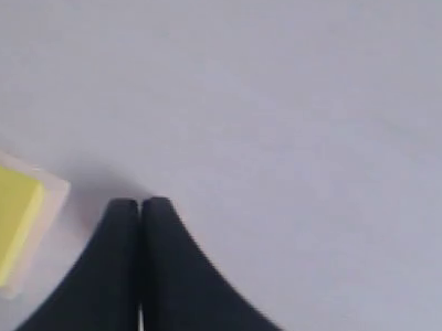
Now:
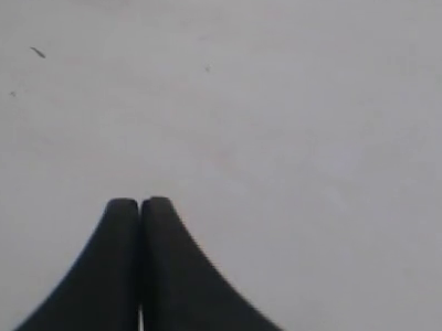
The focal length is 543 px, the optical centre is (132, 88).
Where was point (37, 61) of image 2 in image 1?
out of view
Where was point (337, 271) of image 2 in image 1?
out of view
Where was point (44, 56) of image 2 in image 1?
out of view
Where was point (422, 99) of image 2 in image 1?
out of view
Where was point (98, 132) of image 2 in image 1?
out of view
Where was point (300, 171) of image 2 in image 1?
out of view
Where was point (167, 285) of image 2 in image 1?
on the gripper
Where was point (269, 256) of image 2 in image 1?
out of view
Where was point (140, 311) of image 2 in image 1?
on the gripper
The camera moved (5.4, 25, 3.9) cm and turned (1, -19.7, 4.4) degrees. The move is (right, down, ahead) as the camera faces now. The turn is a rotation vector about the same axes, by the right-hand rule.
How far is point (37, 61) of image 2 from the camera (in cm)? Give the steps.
Same point in image 1: out of view, so can't triangulate
Depth by eye ≈ 36.7 cm
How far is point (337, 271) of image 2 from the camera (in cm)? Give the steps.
Same point in image 1: out of view, so can't triangulate
Depth by eye ≈ 28.1 cm
